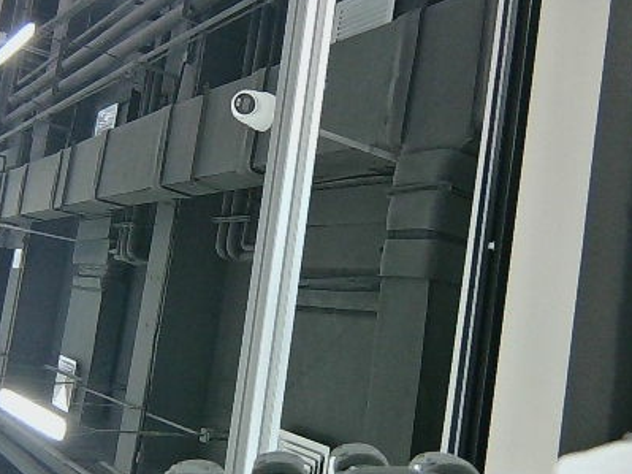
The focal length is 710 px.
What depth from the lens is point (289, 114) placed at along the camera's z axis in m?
1.068

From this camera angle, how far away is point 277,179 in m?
1.030

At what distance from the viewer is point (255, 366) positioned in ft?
3.231

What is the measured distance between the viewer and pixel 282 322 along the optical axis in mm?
1014

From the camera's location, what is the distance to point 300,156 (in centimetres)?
104.8

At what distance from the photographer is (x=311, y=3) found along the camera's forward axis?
1082mm

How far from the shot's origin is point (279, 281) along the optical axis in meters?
1.033

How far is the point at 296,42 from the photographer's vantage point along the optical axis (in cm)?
109.5

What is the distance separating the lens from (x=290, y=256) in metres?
1.040
